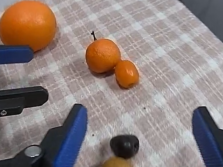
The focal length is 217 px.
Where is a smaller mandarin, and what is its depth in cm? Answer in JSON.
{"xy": [126, 74], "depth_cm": 21.4}
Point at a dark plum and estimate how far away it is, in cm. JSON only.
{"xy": [124, 145], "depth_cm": 16.9}
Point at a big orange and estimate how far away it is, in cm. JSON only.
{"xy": [27, 24], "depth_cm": 21.5}
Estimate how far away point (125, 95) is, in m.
0.220
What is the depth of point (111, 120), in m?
0.202
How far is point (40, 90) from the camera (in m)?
0.149
